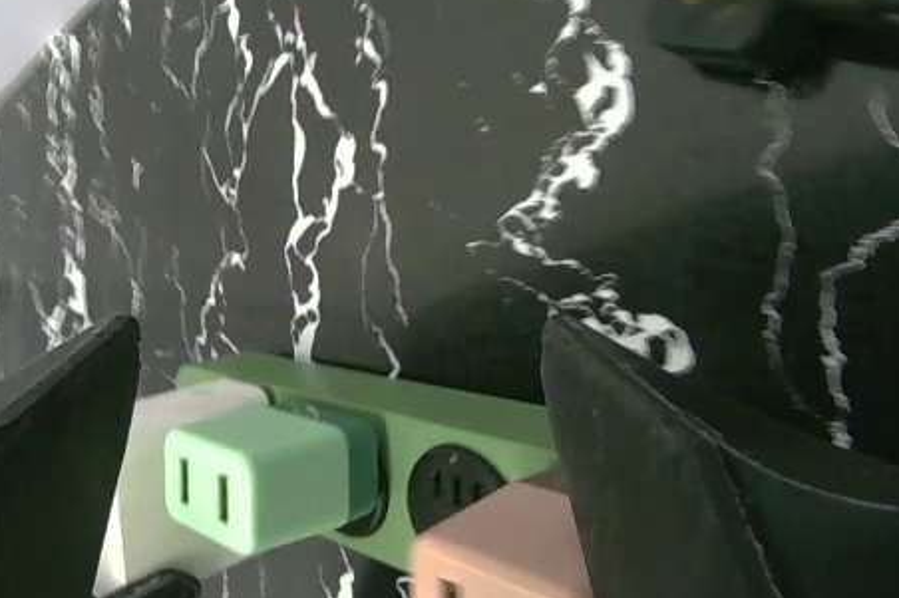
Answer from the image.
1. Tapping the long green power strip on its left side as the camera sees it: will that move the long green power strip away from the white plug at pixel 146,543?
yes
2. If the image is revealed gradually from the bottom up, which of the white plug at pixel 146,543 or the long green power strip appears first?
the white plug
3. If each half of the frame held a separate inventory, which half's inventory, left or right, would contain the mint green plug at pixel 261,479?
left
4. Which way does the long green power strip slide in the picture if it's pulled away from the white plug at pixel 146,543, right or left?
right
